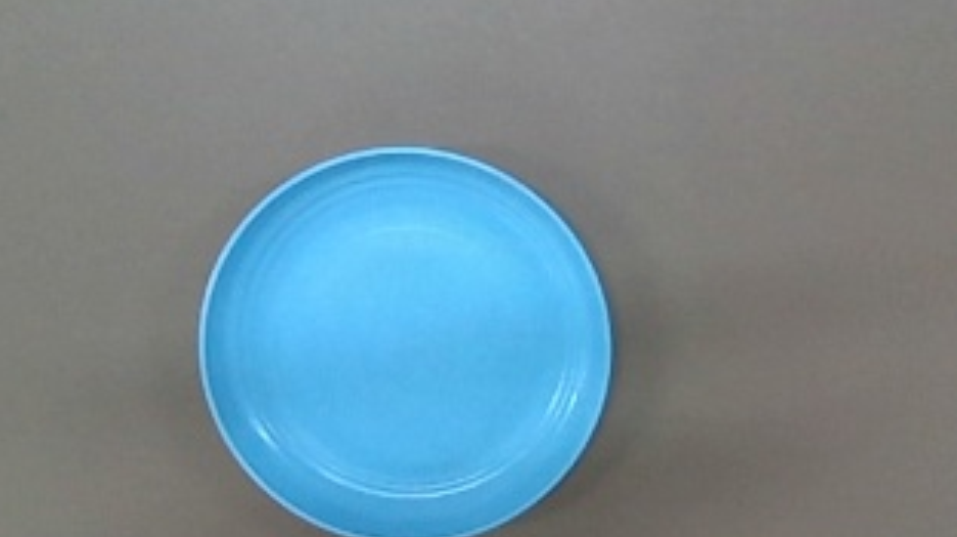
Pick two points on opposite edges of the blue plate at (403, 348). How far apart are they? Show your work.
Physical size ≈ 20.1 cm
Edge pixels: (197, 346), (611, 346)
Size in pixels = 611 − 197 = 414 px
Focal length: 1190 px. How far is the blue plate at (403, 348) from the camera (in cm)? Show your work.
Depth = focal length × physical size ÷ size in pixels = 1190 × 20.1 ÷ 414 = 57.8 cm
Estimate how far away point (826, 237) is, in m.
0.60
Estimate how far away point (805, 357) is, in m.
0.61
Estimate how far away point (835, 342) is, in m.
0.61
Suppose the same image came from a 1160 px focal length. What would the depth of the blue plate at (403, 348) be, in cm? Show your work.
Depth = focal length × physical size ÷ size in pixels = 1160 × 20.1 ÷ 414 = 56.3 cm
